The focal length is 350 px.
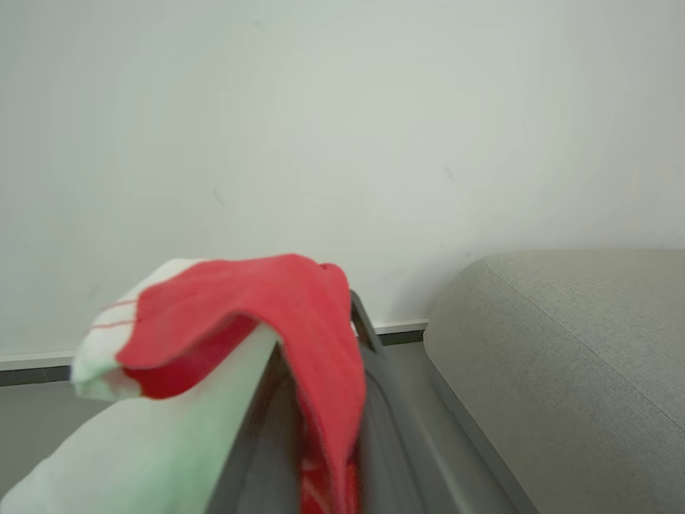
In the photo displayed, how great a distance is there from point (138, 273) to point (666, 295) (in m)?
0.849

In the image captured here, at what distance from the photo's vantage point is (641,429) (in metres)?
0.395

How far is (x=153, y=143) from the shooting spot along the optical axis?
486 mm

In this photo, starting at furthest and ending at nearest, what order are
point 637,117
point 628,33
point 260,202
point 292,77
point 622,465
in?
point 637,117 → point 628,33 → point 260,202 → point 292,77 → point 622,465

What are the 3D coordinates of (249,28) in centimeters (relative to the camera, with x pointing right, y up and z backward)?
(-12.4, 30.3, -46.3)

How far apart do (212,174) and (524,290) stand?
1.722 feet

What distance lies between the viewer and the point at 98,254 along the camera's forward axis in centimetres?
53.1

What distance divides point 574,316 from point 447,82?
1.362ft

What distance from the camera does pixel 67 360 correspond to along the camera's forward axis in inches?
23.04

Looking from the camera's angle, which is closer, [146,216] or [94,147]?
[94,147]

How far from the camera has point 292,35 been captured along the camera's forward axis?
0.485m

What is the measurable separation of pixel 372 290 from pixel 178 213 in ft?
1.411

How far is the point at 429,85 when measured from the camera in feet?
1.944

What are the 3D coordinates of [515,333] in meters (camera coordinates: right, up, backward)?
(0.263, -0.117, -0.543)

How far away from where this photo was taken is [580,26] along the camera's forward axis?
2.071ft

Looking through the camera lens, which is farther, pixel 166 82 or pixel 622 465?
pixel 166 82

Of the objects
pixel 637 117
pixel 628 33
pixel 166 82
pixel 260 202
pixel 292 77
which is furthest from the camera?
pixel 637 117

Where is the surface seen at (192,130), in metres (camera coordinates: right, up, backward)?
(-0.217, 0.183, -0.497)

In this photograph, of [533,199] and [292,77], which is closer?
[292,77]

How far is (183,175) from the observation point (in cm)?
52.2

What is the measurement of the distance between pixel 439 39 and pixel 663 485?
2.110 feet

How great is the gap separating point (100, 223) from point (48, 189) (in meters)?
0.079

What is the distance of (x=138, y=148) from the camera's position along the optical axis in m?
0.483
